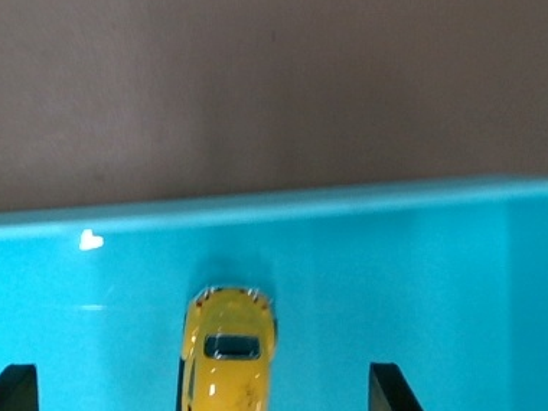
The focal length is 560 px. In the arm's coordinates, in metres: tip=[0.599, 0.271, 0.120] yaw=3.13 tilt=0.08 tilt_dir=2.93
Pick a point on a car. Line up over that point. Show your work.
Car: at (224, 391)
Spot straight below the gripper: (200, 260)
Offset right in the image ≈ 0.010 m
Offset up in the image ≈ -0.048 m
Image right, in the arm's axes = (cos(yaw), sin(yaw)) = (cos(3.13), sin(3.13)) = (-1.000, 0.012)
Image up, in the arm's axes = (-sin(yaw), cos(yaw)) = (-0.012, -1.000)
Move = offset right · image right + offset up · image up = 0.010 · (-1.000, 0.012) + (-0.048) · (-0.012, -1.000) = (-0.009, 0.048) m
Target = tip + move = (0.599, 0.271) + (-0.009, 0.048) = (0.590, 0.319) m
Length of the move = √((-0.009)² + 0.048²) = 0.049 m
Lined up already (within 0.02 m)? 0.049 ≥ 0.02, so no
